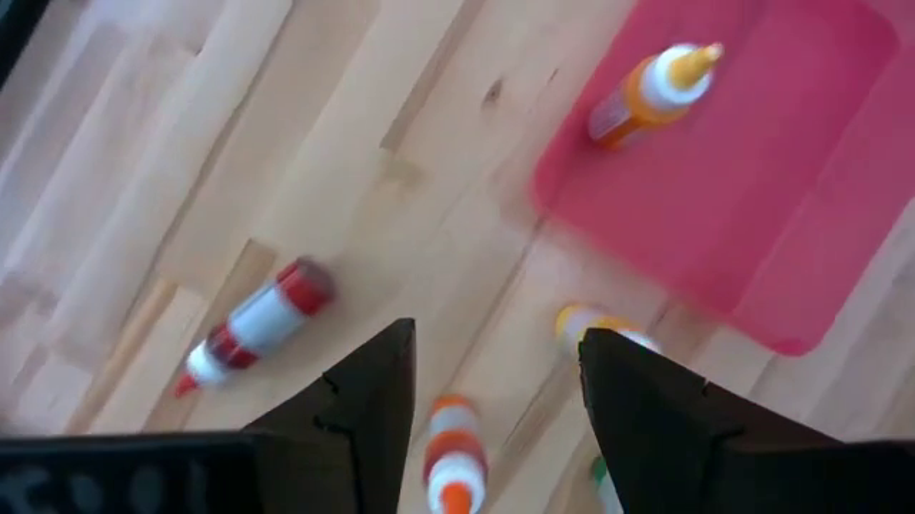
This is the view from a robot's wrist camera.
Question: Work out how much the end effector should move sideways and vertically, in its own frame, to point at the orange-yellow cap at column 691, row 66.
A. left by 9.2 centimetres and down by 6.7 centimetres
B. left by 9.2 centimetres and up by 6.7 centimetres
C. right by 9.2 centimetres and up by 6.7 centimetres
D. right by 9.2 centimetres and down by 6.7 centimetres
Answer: C.

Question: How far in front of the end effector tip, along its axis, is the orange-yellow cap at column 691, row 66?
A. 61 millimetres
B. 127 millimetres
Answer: B.

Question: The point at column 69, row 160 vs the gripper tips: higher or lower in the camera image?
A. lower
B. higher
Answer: B.

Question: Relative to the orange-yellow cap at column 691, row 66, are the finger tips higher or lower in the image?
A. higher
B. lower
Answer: B.

